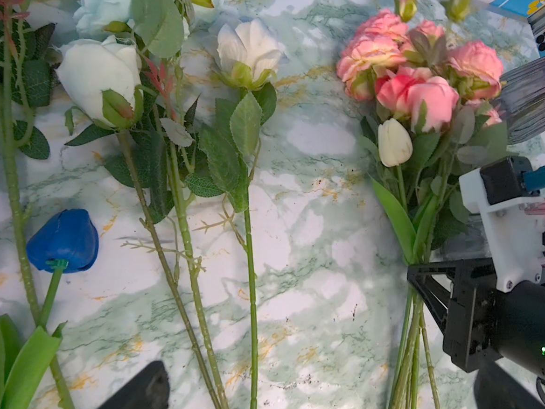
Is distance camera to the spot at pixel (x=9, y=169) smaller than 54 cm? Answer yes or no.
Yes
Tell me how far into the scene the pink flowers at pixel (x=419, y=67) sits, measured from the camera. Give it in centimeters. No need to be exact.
33 cm, roughly.
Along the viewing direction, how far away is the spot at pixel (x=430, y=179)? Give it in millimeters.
Depth: 328 mm.
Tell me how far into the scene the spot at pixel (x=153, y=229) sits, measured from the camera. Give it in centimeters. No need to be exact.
Approximately 26 cm.
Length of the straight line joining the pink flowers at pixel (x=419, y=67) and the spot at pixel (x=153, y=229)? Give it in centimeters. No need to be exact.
Straight line: 31 cm.
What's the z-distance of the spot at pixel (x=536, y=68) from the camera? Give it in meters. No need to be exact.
Maybe 0.39 m.
